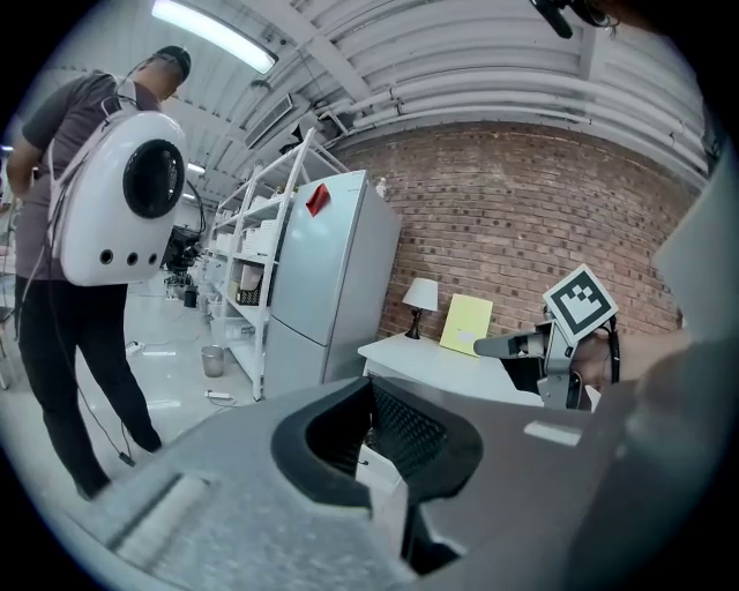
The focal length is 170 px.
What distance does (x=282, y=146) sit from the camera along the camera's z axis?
182.4 cm

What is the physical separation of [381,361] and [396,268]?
0.796 m

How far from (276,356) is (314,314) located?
43.6 cm

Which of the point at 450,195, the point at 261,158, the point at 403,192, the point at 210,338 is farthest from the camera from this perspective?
the point at 261,158

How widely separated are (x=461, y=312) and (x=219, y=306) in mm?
2178

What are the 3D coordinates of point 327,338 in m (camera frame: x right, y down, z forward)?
(-0.194, 0.197, 0.768)

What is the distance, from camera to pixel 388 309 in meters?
1.264

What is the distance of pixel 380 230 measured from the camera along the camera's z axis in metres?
0.950

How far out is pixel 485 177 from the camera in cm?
94.3

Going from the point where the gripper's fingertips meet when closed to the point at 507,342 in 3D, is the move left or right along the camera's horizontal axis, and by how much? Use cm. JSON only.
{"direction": "right", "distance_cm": 16.2}

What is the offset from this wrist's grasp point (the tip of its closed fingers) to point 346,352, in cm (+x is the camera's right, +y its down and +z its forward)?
(-13.6, 26.3, 82.4)

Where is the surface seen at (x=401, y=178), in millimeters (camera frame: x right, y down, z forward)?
(259, -979, 1284)

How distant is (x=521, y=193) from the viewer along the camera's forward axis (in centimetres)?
82.6

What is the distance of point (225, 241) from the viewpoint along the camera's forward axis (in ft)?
5.686

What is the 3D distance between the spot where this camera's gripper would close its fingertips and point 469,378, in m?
0.661

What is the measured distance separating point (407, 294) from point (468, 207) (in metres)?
0.733

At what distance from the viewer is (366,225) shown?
82.9 cm

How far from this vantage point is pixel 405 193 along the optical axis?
125.4 cm

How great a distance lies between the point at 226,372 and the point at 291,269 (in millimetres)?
1177

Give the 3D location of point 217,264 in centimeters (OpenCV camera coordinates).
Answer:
(-176.6, -35.7, 163.5)

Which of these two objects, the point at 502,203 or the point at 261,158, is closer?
the point at 502,203

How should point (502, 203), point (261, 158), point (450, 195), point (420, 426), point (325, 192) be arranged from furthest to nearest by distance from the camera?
1. point (261, 158)
2. point (450, 195)
3. point (502, 203)
4. point (325, 192)
5. point (420, 426)

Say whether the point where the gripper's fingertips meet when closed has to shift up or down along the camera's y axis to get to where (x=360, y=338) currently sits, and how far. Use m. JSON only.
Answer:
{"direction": "down", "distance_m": 0.209}

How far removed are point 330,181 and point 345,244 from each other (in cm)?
38.6

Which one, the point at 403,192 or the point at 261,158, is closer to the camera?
the point at 403,192

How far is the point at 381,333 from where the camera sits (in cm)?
127.9

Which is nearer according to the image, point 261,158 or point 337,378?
point 337,378
